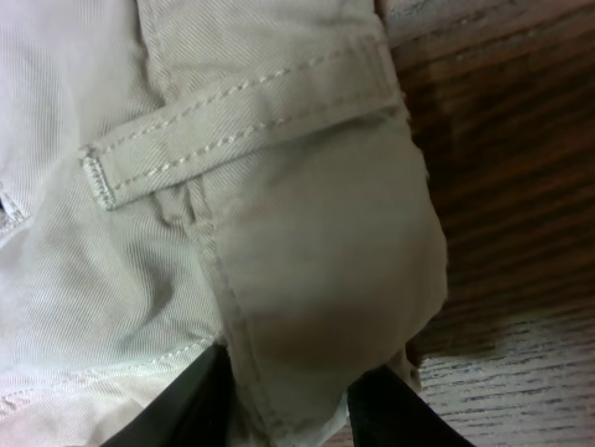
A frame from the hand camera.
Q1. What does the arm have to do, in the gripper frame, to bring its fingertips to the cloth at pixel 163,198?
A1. Left by 29 mm / up by 37 mm / forward by 15 mm

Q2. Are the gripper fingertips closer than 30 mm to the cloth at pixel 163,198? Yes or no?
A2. No

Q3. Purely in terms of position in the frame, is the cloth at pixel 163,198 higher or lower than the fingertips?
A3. Higher

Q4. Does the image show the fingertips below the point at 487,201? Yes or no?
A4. Yes

